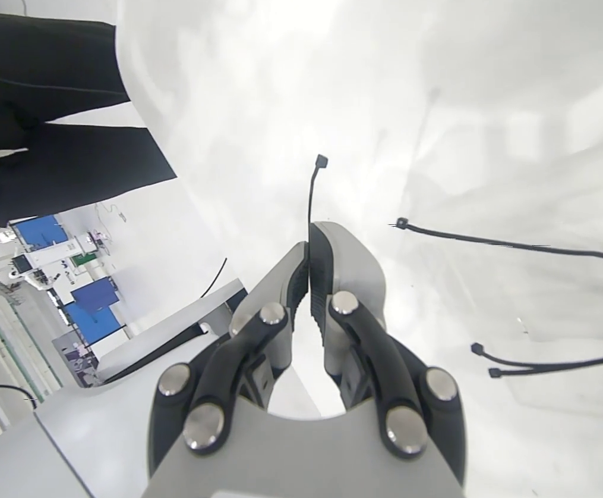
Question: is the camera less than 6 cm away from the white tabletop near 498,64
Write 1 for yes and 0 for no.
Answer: 0

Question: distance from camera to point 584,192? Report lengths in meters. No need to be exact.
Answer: Estimated at 0.10 m.

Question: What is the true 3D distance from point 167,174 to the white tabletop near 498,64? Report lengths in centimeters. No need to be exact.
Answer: approx 76 cm

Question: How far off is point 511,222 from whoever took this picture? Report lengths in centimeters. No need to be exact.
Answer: Somewhere near 12 cm.

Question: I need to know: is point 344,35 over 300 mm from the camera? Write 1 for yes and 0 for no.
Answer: 0

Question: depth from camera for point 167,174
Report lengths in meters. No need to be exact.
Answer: About 0.71 m from the camera.

